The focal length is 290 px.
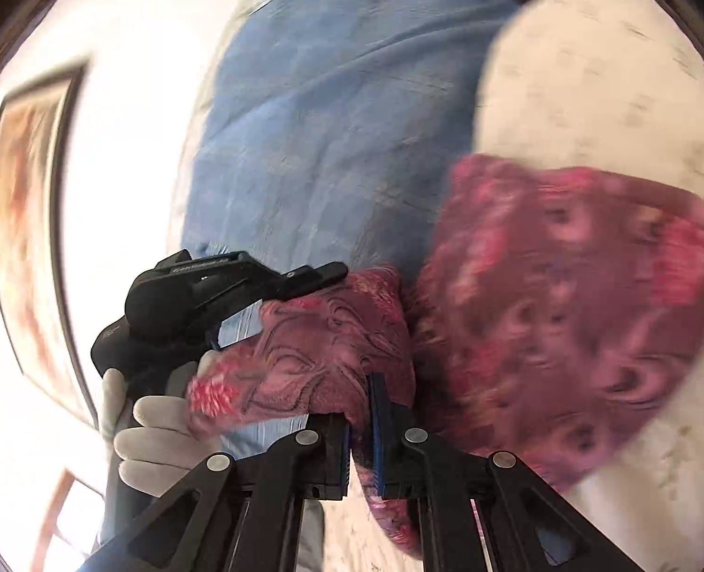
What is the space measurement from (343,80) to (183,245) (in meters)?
0.388

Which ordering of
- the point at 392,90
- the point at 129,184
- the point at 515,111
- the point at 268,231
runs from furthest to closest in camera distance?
the point at 129,184 > the point at 268,231 > the point at 392,90 > the point at 515,111

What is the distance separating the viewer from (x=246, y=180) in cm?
39.6

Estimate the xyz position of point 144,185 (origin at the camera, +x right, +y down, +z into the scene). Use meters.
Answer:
(-0.567, -0.285, 0.608)

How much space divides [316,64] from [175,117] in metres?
0.473

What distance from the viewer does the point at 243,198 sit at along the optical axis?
40.4cm

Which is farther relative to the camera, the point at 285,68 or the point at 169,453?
the point at 285,68

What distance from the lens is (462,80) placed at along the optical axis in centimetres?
26.3

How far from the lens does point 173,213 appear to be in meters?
0.636

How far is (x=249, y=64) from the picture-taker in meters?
0.336

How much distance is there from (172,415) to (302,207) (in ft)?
1.021

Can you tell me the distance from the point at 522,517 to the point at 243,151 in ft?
1.558

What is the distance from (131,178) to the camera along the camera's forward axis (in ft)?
1.959

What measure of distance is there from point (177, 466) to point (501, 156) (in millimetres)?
326

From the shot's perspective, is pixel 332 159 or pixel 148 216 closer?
pixel 332 159

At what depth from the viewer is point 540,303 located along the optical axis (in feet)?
0.451

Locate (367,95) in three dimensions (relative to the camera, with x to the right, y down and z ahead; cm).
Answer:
(2.1, -25.1, 32.0)

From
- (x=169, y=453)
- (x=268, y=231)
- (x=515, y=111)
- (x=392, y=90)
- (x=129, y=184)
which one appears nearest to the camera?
(x=169, y=453)

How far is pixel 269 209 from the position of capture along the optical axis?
0.396 m

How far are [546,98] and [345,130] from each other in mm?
254

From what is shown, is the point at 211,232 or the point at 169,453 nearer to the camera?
the point at 169,453

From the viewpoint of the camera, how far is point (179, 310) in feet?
0.540

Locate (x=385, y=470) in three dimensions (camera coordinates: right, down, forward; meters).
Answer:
(0.009, 0.051, 0.068)
